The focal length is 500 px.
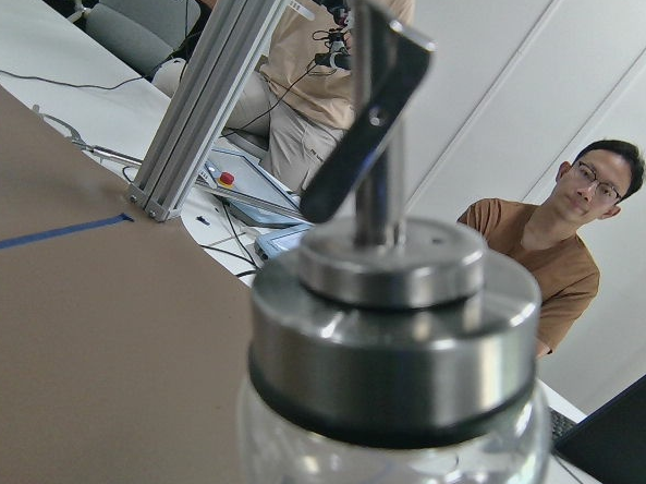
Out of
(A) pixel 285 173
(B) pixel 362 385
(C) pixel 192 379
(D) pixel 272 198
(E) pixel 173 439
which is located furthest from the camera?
(A) pixel 285 173

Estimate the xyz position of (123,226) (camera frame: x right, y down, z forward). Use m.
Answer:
(-0.236, -0.019, 0.604)

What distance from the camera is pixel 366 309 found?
221 mm

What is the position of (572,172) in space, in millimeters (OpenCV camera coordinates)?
(689, -191, 1377)

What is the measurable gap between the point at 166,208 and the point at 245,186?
0.484 meters

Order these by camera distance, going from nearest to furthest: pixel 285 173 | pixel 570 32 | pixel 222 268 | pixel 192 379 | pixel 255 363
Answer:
pixel 255 363 → pixel 192 379 → pixel 222 268 → pixel 285 173 → pixel 570 32

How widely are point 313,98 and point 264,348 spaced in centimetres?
147.1

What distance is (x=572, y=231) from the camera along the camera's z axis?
1.419 m

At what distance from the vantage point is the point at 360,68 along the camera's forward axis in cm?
21.1

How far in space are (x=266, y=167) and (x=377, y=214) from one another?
143.6 cm

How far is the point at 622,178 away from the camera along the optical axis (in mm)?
1306

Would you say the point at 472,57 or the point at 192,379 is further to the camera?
the point at 472,57

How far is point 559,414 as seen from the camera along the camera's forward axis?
1.064 meters

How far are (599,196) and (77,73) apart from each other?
4.422ft

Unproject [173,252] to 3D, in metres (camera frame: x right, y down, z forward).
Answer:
(-0.181, 0.013, 0.615)

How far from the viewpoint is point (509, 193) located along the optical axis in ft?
7.546

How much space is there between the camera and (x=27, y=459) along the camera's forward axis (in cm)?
33.2

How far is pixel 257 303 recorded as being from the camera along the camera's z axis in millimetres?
248

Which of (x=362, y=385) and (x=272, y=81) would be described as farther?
(x=272, y=81)

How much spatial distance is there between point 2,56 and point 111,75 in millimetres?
288

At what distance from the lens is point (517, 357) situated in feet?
0.950

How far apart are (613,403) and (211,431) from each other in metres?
0.495
